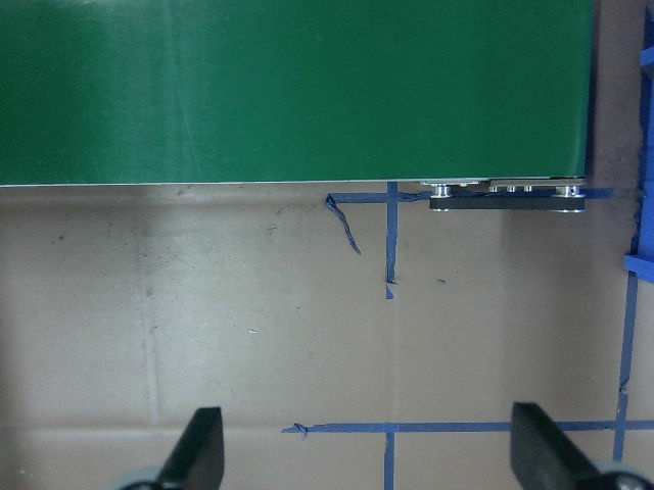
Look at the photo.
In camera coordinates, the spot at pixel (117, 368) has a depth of 49.2 cm.
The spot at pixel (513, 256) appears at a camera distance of 46.6 cm.
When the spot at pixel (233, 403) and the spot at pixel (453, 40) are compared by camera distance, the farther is the spot at pixel (233, 403).
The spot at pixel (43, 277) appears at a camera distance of 47.9 cm.
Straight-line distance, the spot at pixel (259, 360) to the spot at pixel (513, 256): 27.5 cm.
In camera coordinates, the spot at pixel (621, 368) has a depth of 48.0 cm.
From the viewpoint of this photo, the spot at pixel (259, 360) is 48.7 cm away.
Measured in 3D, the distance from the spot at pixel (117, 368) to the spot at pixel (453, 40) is 44.5 cm.
